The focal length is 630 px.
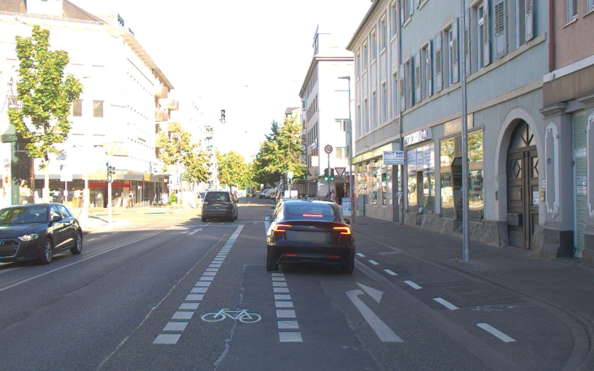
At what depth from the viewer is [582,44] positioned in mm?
13067

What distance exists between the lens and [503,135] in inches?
687

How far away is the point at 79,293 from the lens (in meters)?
10.1

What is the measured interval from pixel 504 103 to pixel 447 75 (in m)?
5.77

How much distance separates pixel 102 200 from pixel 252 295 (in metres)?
53.0

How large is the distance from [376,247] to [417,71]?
971 centimetres

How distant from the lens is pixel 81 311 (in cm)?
857

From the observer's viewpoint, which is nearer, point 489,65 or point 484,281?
point 484,281

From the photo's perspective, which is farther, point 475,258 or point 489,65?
point 489,65

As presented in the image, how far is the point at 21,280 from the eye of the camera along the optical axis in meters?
12.4

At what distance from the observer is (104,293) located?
396 inches

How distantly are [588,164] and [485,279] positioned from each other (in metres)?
3.58

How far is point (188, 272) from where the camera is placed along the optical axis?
12946 millimetres

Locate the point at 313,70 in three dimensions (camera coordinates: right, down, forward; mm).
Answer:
(1993, -13360, 77447)

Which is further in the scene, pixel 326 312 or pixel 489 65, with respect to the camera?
pixel 489 65

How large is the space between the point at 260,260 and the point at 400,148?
15558mm

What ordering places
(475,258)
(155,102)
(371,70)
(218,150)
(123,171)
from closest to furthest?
(475,258), (371,70), (123,171), (218,150), (155,102)

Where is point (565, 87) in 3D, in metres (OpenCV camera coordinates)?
(5.75, -2.00, 13.58)

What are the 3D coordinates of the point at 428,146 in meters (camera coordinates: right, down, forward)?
(5.24, -1.48, 25.24)

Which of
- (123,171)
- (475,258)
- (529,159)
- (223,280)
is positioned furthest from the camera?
(123,171)

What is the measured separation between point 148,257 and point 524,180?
9.96m

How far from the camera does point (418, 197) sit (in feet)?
88.4

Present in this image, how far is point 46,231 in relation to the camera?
49.2 feet
